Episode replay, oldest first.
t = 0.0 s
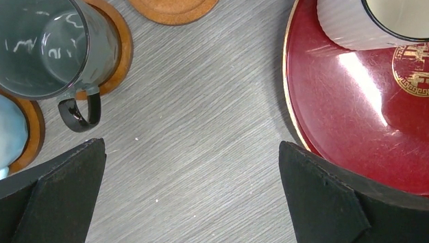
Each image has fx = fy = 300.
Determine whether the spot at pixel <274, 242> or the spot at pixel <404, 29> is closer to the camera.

The spot at pixel <404, 29>.

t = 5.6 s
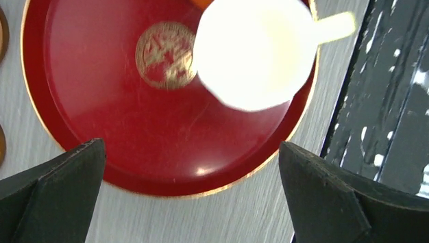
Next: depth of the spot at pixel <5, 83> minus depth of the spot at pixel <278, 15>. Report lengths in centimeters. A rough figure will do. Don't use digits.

Thirteen centimetres.

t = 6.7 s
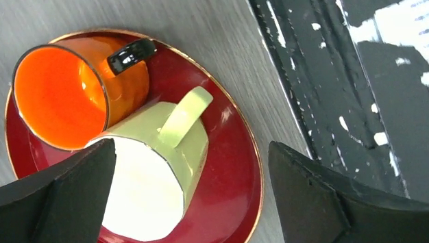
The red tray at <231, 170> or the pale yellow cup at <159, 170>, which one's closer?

The pale yellow cup.

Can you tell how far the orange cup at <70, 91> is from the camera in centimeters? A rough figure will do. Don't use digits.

Twenty-eight centimetres.

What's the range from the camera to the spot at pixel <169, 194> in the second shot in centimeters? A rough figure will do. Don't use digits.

Thirty-two centimetres.

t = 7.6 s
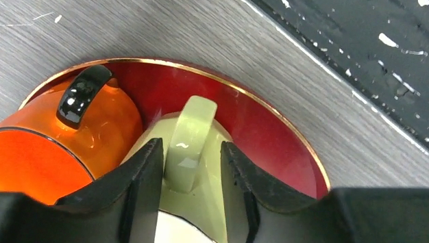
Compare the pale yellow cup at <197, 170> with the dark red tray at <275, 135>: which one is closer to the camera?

The pale yellow cup.

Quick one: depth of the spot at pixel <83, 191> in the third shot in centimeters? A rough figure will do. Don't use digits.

Ten centimetres.

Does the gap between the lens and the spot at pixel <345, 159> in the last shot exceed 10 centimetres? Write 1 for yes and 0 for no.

1

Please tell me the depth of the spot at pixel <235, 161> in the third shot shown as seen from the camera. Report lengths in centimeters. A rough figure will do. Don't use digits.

Thirty centimetres.

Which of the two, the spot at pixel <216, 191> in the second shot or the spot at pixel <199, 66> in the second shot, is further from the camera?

The spot at pixel <216, 191> in the second shot.

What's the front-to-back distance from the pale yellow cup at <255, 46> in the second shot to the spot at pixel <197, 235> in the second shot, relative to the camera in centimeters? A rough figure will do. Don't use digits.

Fifteen centimetres.

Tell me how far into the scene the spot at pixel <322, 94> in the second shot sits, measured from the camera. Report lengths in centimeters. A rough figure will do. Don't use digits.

Thirty-two centimetres.

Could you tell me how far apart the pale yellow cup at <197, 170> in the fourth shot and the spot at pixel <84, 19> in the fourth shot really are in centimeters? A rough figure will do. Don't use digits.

Fifteen centimetres.

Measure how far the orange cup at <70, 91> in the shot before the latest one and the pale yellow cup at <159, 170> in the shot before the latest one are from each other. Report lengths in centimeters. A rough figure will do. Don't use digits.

Fifteen centimetres.

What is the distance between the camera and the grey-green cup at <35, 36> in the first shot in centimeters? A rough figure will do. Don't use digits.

Twenty-seven centimetres.

